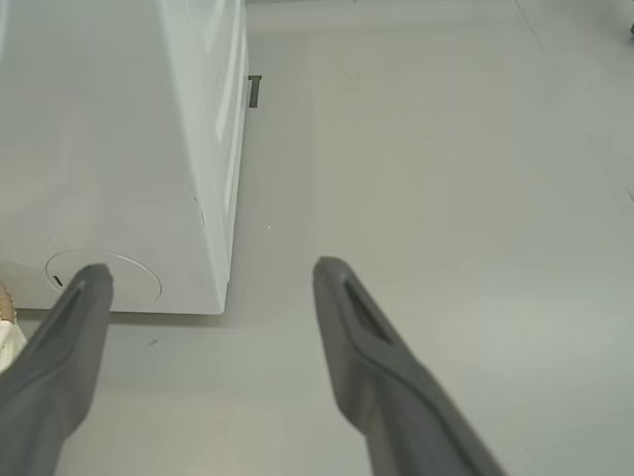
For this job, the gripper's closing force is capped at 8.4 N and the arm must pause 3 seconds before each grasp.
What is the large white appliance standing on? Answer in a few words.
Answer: A smooth grey floor
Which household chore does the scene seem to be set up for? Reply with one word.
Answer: Laundry
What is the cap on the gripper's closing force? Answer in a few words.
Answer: 8.4 N
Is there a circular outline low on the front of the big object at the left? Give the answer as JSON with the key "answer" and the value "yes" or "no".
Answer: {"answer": "yes"}
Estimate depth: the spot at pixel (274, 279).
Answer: Close to 22.3 in.
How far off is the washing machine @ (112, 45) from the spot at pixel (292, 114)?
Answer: Best guess: 19.1 in.
